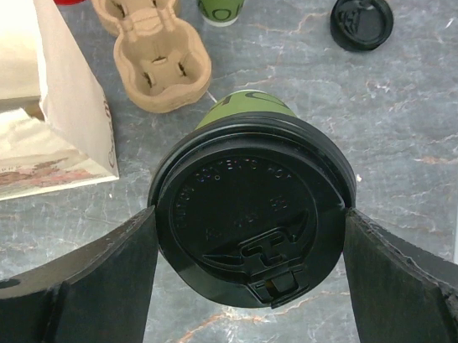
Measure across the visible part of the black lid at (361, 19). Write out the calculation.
True size ≈ 9.2 cm
Edges: (330, 19), (392, 19)
Size in the image = 392 − 330 = 62 px
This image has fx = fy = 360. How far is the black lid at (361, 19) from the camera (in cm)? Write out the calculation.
Distance = focal length × true size ÷ size in the image = 360 × 9.2 ÷ 62 = 53.4 cm
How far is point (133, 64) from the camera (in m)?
0.440
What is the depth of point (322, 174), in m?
0.134
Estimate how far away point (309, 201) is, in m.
0.139
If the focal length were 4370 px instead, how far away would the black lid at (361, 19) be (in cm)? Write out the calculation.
Distance = focal length × true size ÷ size in the image = 4370 × 9.2 ÷ 62 = 648.5 cm
